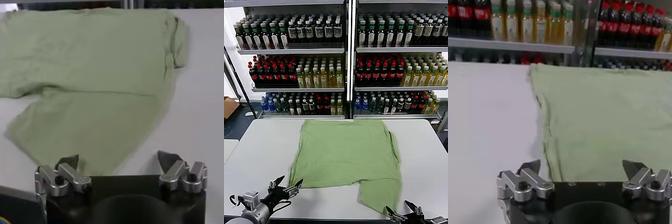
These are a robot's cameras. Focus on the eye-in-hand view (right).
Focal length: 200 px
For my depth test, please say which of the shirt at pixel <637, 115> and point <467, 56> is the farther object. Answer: Point <467, 56>.
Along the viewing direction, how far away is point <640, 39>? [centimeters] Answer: Roughly 118.4 cm.
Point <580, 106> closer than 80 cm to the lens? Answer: Yes.
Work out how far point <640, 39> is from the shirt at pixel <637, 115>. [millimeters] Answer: Roughly 945 mm.
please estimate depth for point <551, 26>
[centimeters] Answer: Roughly 105.3 cm.
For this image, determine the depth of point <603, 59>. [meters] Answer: Roughly 1.341 m.
